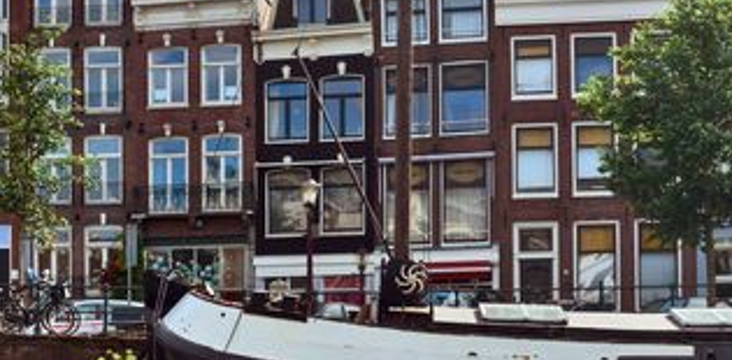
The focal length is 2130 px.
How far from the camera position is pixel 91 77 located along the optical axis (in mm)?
52838

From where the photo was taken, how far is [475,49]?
50.2m

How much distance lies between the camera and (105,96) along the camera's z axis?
2076 inches

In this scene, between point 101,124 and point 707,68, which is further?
point 101,124

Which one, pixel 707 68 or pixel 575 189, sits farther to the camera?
pixel 575 189

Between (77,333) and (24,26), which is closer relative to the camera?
(77,333)

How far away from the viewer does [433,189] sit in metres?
50.6

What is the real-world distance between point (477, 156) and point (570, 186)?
2307 millimetres

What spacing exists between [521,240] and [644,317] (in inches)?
890

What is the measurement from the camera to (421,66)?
50513 mm

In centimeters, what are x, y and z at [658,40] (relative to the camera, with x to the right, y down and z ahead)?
(579, -276, 4225)

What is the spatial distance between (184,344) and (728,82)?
17457 mm

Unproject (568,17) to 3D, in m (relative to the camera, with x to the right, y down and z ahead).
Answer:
(4.72, -3.80, 49.77)

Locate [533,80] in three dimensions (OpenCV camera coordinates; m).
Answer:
(3.92, -2.34, 50.01)

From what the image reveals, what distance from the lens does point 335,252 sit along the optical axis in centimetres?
5118

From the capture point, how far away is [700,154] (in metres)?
39.9

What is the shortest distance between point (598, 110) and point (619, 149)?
36.4 inches

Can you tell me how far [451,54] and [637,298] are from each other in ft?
25.9

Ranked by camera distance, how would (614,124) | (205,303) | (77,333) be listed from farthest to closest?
(614,124)
(77,333)
(205,303)

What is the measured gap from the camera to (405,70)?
29394 mm

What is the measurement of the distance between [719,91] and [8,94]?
14.3m

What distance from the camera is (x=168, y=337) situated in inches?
1026

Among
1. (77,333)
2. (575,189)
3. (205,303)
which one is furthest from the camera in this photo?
(575,189)
